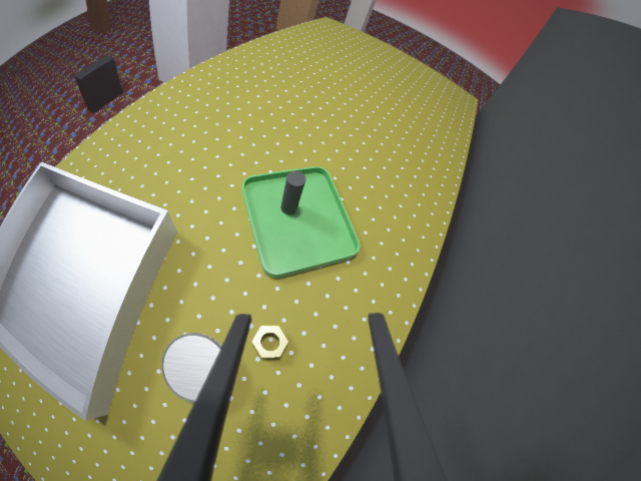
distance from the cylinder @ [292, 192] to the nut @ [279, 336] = 18.8 centimeters
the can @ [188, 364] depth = 26.6 centimeters
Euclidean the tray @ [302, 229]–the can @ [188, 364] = 24.8 centimeters
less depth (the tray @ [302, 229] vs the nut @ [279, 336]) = the nut
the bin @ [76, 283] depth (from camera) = 28.6 centimeters
